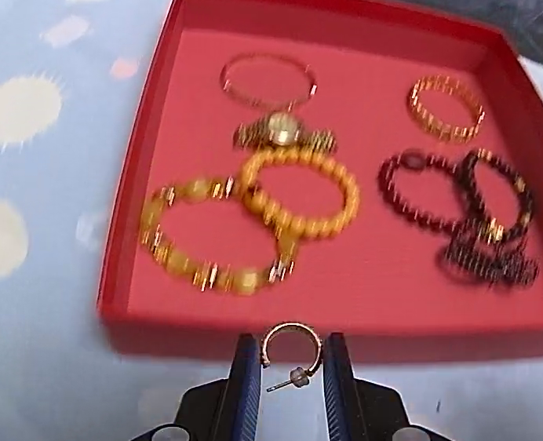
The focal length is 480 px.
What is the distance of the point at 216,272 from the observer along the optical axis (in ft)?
0.718

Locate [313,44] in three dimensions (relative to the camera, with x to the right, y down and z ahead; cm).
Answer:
(3.0, -12.9, 33.7)

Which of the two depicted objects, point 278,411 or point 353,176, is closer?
point 278,411

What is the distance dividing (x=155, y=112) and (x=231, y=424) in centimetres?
19.8

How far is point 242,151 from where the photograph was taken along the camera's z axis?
269 millimetres

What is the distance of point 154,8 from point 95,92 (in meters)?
0.107

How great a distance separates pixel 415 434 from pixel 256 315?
14.2cm

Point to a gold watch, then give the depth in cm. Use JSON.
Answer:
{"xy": [285, 131], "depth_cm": 26.7}

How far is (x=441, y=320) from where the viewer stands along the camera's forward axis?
0.747ft

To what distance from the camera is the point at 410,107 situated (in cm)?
31.4

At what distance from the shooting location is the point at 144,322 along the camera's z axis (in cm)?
16.0

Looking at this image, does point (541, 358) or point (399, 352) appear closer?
point (399, 352)

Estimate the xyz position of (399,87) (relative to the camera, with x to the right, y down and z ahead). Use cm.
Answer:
(9.1, -9.5, 32.8)

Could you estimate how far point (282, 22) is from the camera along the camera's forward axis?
322 millimetres

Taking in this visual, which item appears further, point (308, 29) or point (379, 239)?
point (308, 29)

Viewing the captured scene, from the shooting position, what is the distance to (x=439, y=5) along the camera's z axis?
806mm

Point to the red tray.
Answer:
(351, 335)

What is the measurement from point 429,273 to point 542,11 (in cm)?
86.9

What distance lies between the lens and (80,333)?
196mm
